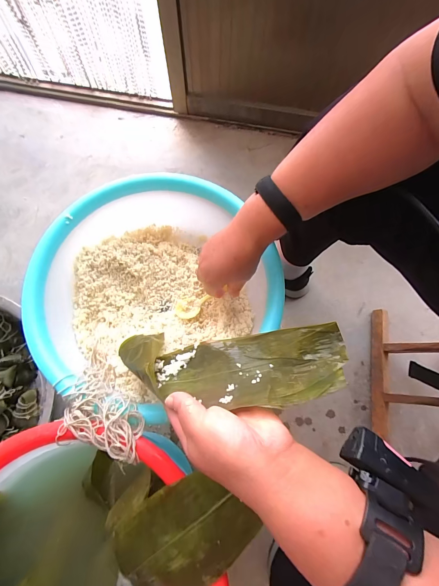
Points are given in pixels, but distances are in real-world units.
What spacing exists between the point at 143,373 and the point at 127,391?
0.105 metres

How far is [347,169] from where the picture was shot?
0.293m

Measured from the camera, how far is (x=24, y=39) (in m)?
0.898

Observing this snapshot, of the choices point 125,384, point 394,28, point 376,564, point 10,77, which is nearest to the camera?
point 376,564

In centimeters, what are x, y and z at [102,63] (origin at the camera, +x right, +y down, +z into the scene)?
(-36.9, -72.2, 88.9)

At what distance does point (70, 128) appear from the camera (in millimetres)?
946

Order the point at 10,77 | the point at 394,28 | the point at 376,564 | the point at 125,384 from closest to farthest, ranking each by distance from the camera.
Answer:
the point at 376,564 < the point at 125,384 < the point at 394,28 < the point at 10,77

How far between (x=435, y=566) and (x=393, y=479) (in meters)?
0.050

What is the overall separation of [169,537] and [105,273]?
0.380 m

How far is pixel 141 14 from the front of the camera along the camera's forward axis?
73.3 centimetres

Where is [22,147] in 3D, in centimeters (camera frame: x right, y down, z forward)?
(-65.8, -48.5, 94.4)

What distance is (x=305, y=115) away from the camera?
836mm

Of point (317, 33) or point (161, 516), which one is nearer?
point (161, 516)

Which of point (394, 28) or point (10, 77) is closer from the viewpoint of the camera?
point (394, 28)

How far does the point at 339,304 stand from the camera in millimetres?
773

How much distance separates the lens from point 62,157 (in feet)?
3.067

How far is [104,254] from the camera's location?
1.582 ft

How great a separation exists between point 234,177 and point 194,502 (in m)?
0.817

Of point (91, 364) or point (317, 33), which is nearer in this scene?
point (91, 364)

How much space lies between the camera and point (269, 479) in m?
0.200

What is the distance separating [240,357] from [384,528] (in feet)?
0.549

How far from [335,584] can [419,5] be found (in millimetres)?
1114

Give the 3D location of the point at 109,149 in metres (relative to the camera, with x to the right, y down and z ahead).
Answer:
(-0.357, -0.466, 0.918)
